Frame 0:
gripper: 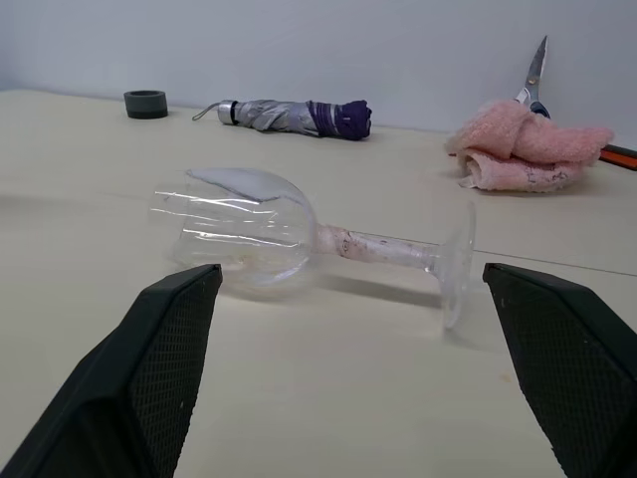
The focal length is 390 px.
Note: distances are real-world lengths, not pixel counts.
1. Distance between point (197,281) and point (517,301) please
71 millimeters
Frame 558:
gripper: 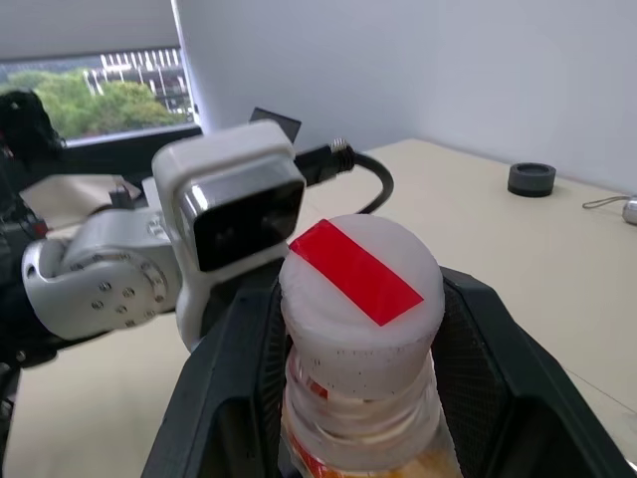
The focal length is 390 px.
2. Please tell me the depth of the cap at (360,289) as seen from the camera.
77 millimeters
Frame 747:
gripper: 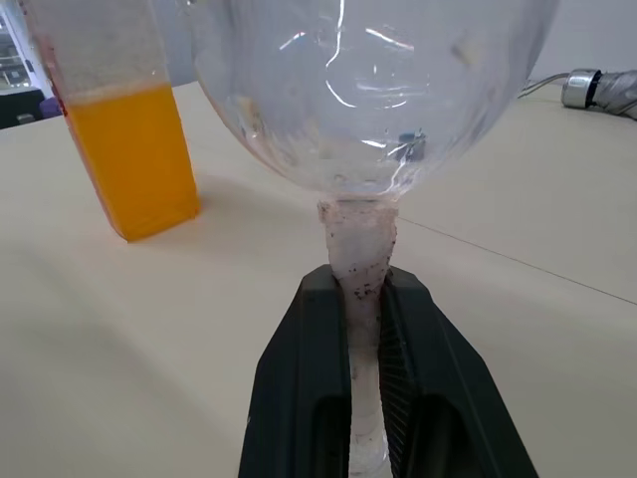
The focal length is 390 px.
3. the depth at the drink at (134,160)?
242 millimeters
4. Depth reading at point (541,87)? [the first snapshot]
595 millimeters
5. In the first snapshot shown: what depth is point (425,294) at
250 millimeters
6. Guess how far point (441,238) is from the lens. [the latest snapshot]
239 millimeters
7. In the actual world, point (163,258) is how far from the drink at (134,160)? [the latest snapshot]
63 millimeters
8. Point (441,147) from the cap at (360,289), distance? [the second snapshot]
889 millimeters
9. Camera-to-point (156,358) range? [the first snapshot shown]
64 millimeters
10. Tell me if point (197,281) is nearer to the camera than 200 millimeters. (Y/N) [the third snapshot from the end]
Y
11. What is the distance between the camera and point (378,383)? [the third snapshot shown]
88 millimeters
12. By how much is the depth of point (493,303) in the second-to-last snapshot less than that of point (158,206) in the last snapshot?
192 millimeters
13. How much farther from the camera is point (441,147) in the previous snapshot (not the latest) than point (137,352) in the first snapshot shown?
831 millimeters
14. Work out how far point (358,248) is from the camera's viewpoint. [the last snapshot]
80 millimeters
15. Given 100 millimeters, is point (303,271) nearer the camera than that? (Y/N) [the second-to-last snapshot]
Y
